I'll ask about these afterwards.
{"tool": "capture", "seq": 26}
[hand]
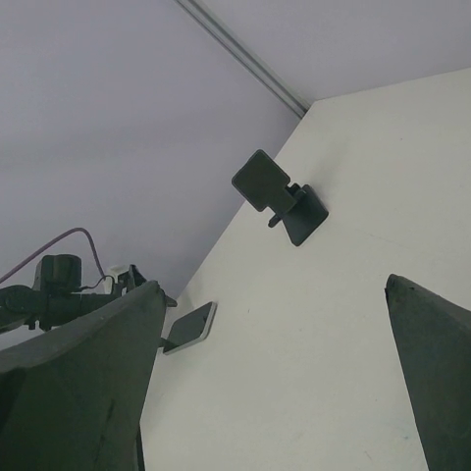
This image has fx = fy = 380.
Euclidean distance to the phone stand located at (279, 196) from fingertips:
407 mm
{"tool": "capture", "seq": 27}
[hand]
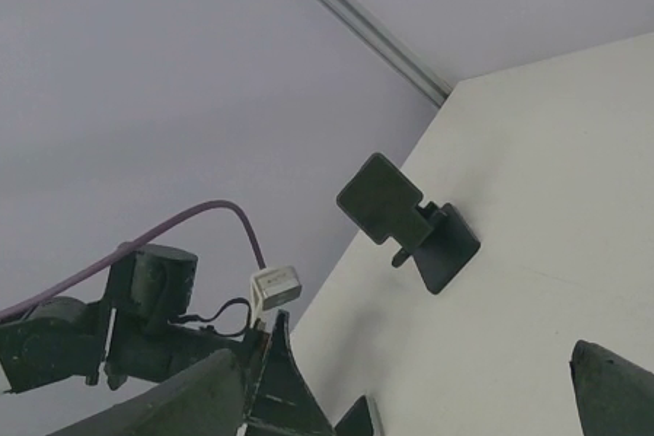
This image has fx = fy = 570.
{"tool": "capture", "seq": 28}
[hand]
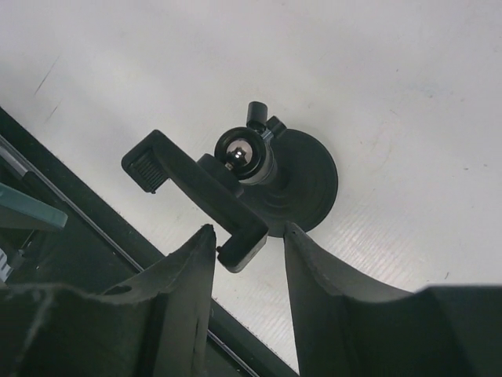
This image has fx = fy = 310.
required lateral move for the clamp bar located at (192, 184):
Left
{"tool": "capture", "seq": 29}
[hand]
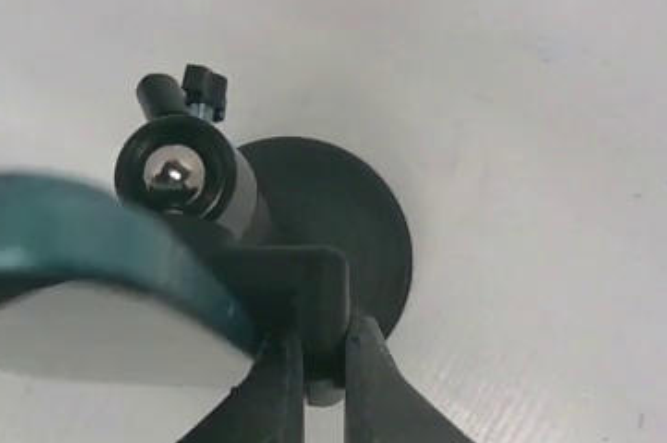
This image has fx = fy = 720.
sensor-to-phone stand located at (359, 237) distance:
309 mm
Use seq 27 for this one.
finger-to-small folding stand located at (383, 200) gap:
419 mm
